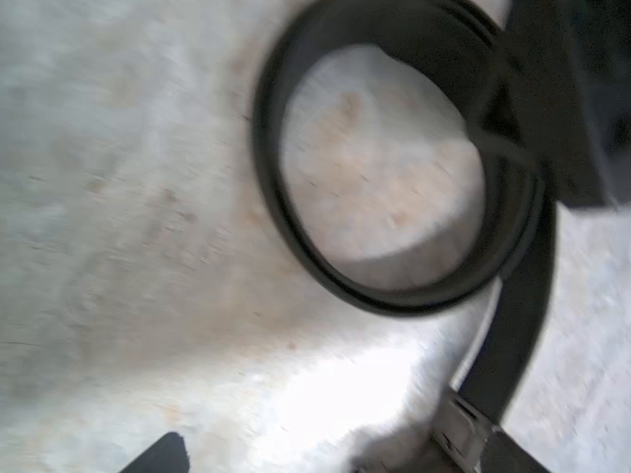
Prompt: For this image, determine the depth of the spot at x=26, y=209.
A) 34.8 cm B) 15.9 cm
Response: B)

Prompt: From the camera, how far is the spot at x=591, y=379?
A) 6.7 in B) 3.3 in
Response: A)

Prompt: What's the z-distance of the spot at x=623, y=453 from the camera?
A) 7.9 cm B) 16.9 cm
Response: B)

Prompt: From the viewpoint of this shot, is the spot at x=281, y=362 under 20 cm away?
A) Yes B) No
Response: A)

